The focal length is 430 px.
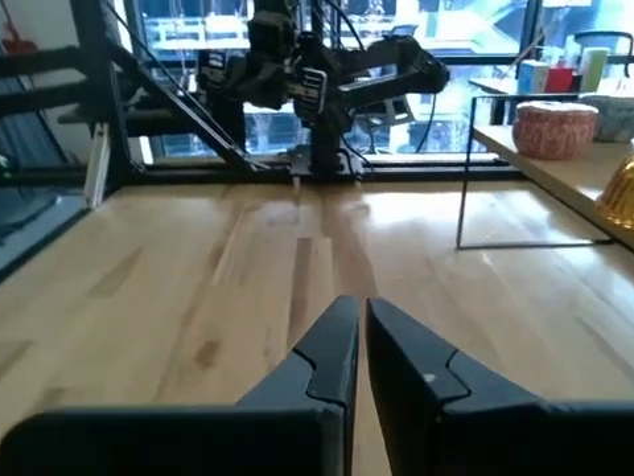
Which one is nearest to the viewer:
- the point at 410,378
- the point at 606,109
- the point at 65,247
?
the point at 410,378

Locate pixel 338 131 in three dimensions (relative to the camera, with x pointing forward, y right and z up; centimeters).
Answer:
(72.2, 3.7, 17.9)

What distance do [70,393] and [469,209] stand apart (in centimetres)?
54.4

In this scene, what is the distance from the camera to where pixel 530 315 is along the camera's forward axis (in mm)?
401

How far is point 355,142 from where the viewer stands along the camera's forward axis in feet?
2.55

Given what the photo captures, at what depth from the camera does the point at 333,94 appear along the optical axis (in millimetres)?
692

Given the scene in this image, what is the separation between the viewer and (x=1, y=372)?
1.133 feet

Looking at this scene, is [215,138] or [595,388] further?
[215,138]

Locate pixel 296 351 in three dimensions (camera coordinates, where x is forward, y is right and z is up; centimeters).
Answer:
(7.4, -0.3, -2.0)

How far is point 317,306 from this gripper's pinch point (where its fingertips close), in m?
0.32

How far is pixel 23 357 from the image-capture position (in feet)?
1.18

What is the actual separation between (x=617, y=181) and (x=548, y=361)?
170 millimetres

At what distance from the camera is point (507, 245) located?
1.740 feet

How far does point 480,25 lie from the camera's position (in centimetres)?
340.3

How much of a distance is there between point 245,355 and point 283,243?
0.681ft

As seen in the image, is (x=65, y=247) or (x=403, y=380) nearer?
(x=403, y=380)

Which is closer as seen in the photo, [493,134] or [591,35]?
[493,134]

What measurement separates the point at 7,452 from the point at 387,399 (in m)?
0.06

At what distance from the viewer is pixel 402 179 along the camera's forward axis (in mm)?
759

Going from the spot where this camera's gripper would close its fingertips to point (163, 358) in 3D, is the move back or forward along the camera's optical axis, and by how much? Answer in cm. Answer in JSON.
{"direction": "forward", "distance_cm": 24.8}

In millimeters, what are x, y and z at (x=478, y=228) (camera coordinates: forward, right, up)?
(578, 221, 14)

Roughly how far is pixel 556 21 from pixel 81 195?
389.6 cm

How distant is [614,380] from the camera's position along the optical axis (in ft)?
1.06

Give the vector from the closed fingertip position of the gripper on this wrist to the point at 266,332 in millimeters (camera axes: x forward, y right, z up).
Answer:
(278, -59, -66)

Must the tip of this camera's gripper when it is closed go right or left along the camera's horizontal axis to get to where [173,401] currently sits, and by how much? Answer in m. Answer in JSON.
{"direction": "left", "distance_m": 0.118}

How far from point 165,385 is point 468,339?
0.831ft

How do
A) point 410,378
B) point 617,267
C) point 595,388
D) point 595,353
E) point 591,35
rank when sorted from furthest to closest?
point 591,35 → point 617,267 → point 595,353 → point 595,388 → point 410,378
